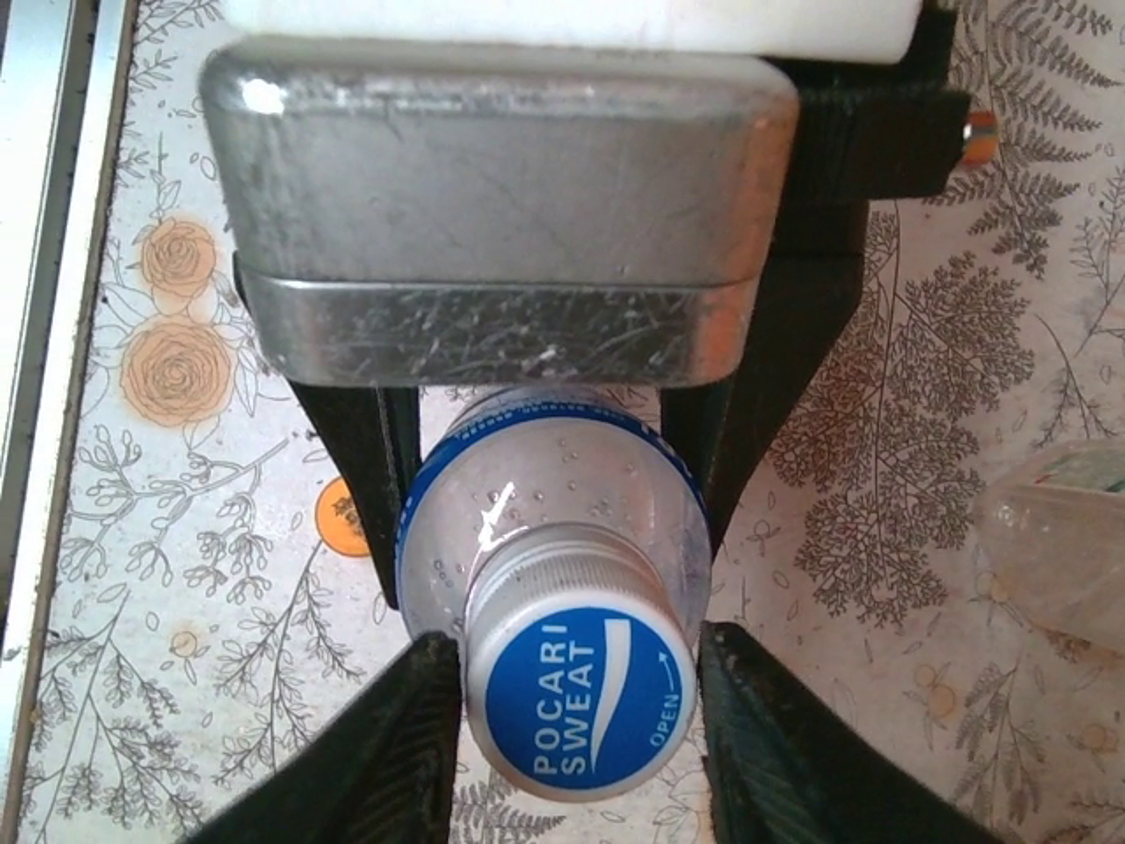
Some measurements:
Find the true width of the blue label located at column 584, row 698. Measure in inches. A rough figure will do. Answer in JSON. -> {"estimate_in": 1}
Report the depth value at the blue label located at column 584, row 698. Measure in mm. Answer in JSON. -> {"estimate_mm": 89}
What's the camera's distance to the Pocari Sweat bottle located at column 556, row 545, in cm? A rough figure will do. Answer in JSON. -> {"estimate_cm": 10}
